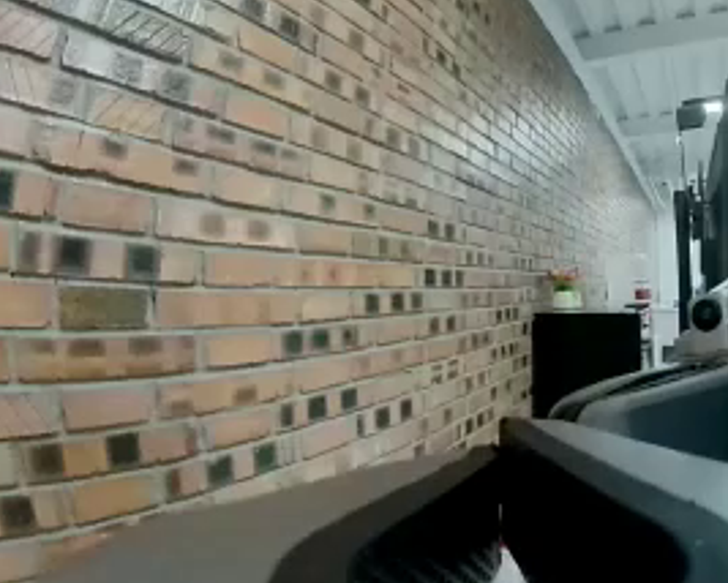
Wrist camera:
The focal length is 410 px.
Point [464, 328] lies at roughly 116.9 cm from the camera.
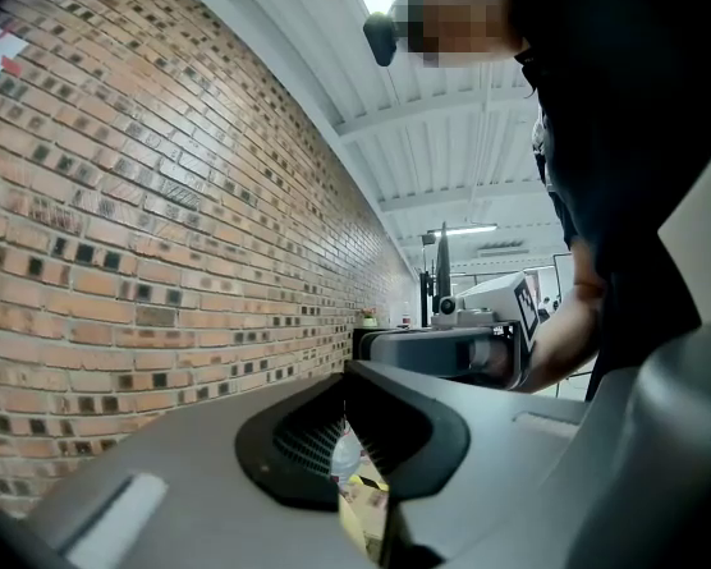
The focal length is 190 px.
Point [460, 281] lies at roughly 515.7 cm from the camera.
